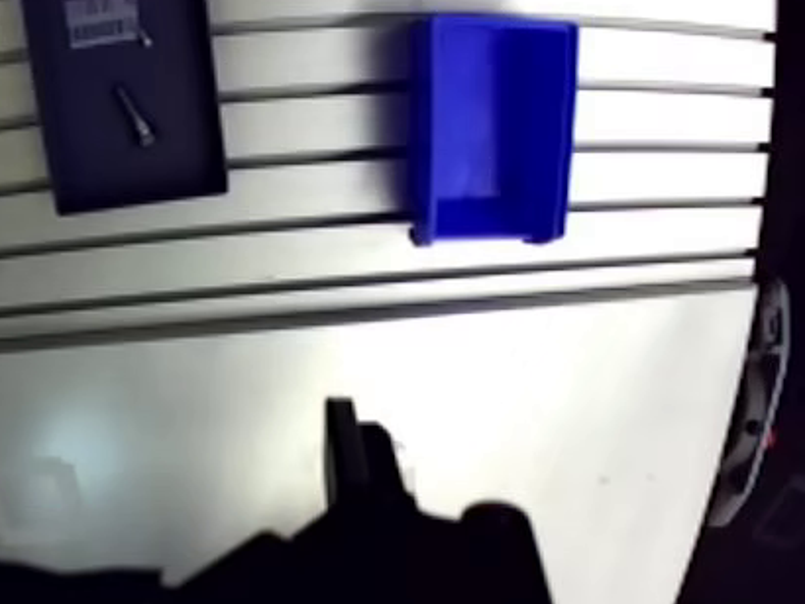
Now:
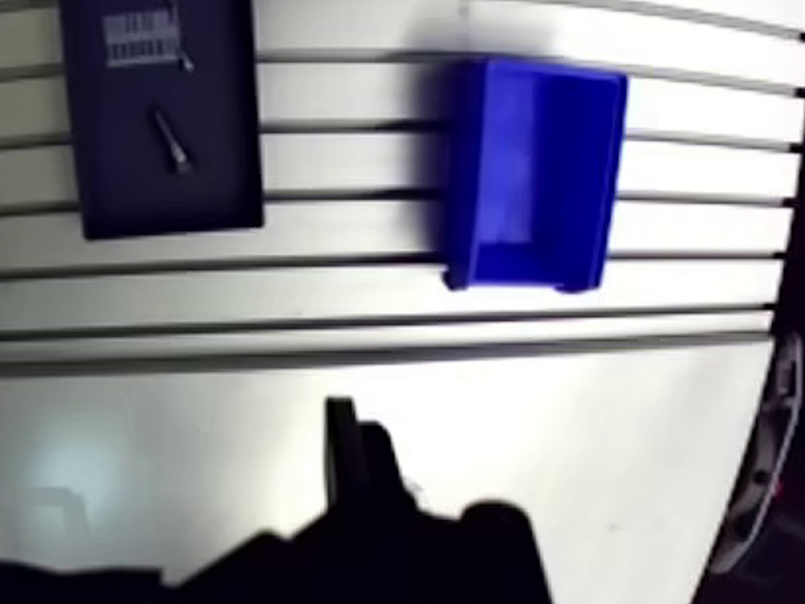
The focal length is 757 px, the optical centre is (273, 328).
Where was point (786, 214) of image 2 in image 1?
[761, 159]
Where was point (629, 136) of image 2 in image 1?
[586, 85]
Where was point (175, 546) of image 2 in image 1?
[170, 520]
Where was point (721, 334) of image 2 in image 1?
[701, 282]
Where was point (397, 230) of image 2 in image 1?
[362, 190]
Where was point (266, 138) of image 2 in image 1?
[225, 107]
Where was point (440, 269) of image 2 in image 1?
[407, 226]
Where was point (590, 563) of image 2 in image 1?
[582, 518]
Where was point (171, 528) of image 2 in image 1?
[165, 500]
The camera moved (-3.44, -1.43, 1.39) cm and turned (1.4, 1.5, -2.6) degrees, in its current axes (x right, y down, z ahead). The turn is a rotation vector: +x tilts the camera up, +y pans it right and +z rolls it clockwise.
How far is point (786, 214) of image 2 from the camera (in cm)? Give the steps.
Same point in image 1: (761, 159)
Lens distortion: too large to triangulate
Estimated depth: about 55.0 cm
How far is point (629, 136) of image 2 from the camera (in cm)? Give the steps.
Same point in image 1: (586, 85)
Lens distortion: too large to triangulate
Estimated depth: about 52.6 cm
